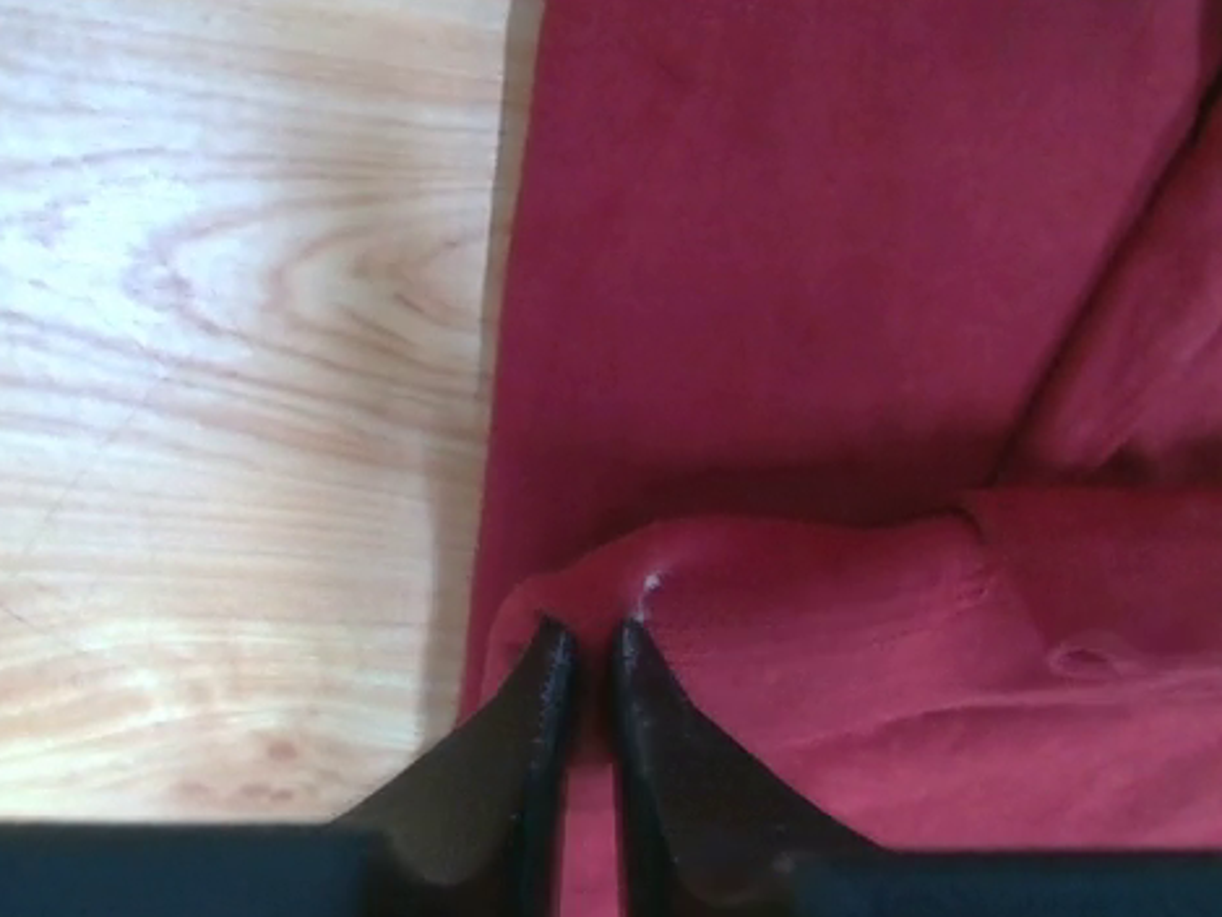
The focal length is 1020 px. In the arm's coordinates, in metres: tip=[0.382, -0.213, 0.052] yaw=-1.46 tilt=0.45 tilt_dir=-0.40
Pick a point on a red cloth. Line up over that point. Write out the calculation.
Red cloth: at (949, 204)
Spot straight below the gripper: (550, 547)
Gap right in the image ≈ 0.066 m
Gap up in the image ≈ 0.056 m
Image right, in the arm's axes = (cos(yaw), sin(yaw)) = (cos(-1.46), sin(-1.46)) = (0.111, -0.994)
Image up, in the arm's axes = (-sin(yaw), cos(yaw)) = (0.994, 0.111)
Move = gap right × image right + gap up × image up = 0.066 × (0.111, -0.994) + 0.056 × (0.994, 0.111) = (0.063, -0.059) m
New position = tip + move = (0.382, -0.213) + (0.063, -0.059) = (0.445, -0.272) m
Distance to move = √(0.063² + (-0.059)²) = 0.086 m
Lined up before moving (within 0.02 m)? 0.086 ≥ 0.02, so no
